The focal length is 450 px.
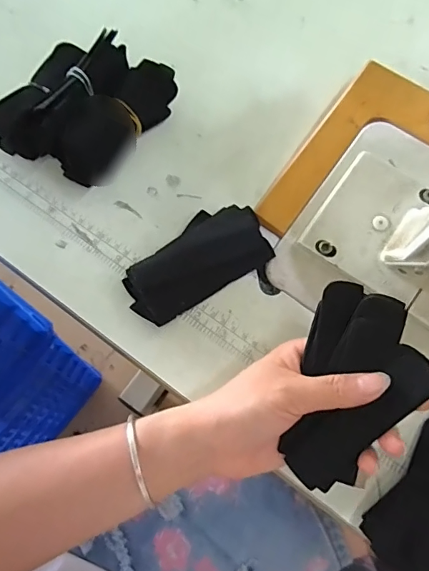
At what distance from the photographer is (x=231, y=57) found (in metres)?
0.467

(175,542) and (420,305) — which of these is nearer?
(420,305)

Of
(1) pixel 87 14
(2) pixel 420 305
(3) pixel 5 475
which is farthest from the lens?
(1) pixel 87 14

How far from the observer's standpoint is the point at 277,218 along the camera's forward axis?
387 millimetres

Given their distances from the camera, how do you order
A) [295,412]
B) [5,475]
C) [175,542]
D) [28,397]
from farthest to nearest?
[28,397] → [175,542] → [5,475] → [295,412]

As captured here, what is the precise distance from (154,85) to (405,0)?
29.4 centimetres

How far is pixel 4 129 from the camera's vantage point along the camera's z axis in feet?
1.330

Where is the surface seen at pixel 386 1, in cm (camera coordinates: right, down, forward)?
(18.3, -30.2, 48.7)

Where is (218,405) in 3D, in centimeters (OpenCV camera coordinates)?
(0.3, 7.8, 28.8)

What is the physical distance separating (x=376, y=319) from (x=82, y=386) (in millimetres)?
855

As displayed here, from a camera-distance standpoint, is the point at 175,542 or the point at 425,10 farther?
the point at 425,10

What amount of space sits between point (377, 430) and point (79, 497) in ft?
0.633

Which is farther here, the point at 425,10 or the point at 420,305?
the point at 425,10

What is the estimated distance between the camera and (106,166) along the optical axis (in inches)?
15.84

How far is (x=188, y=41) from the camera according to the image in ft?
1.535

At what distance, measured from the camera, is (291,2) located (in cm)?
49.1

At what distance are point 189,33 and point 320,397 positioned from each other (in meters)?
0.394

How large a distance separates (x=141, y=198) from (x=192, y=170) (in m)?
0.054

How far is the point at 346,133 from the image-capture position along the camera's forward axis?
40.0cm

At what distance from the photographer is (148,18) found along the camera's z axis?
475mm

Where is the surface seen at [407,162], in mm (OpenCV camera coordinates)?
(166, -105, 387)

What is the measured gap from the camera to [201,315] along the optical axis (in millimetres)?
362

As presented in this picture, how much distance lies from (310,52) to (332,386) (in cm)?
36.8
